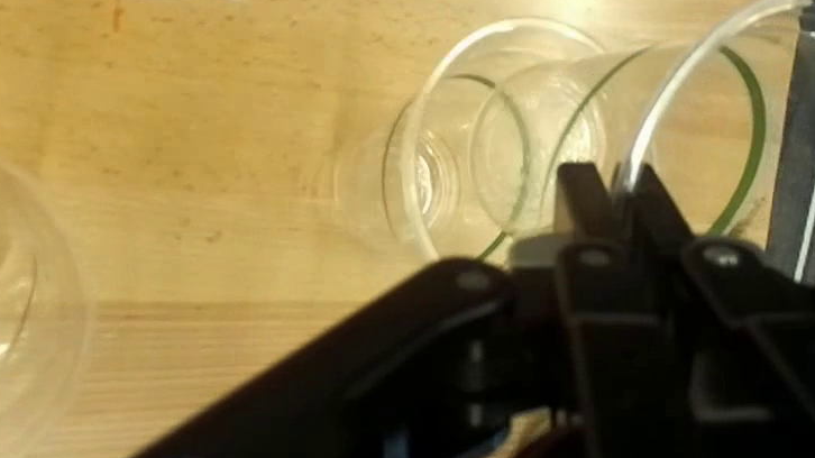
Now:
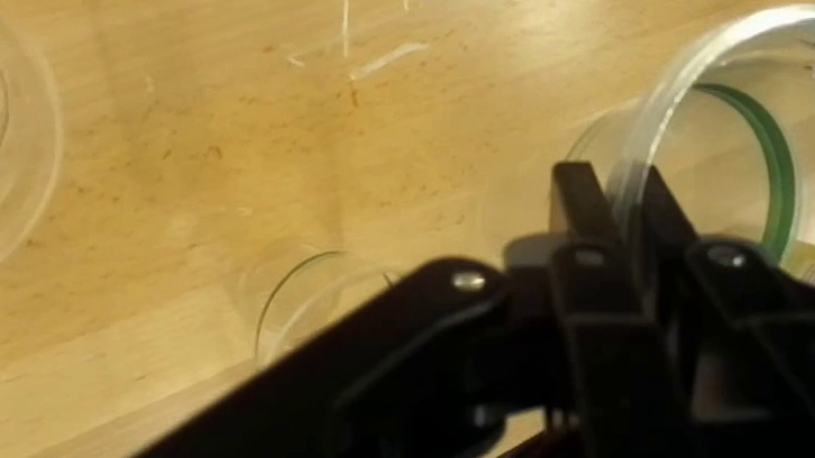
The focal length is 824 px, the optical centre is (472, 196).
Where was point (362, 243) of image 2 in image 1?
[61, 209]
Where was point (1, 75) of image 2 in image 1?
out of view
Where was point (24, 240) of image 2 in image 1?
out of view
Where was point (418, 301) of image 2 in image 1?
on the gripper
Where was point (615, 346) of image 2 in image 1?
on the gripper
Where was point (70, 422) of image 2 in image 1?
out of view
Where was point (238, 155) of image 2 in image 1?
out of view
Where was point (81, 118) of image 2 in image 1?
out of view
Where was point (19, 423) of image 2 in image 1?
out of view
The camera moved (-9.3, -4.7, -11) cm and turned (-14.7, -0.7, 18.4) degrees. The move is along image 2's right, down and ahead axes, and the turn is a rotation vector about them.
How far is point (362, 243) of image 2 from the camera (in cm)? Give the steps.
Same point in image 1: (61, 209)
Lens distortion: small
Without the rotation = (61, 209) rotated by (14.7, 0.7, -18.4) degrees = (61, 128)
Disparity in x = 61 - 362 = -301 px
Pixels from centre = 61 - 472 = -411 px
Depth = (focal length * move right - pixels from centre * move ahead) / disparity = (824 * (-9.3) - (-411) * (-11)) / (-301) = (-7663.2 - 4521) / (-301) = -12184.2 / (-301) = 40.5 cm
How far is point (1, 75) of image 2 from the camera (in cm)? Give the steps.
Same point in image 1: out of view, so can't triangulate
Depth by eye ~ 31.3 cm
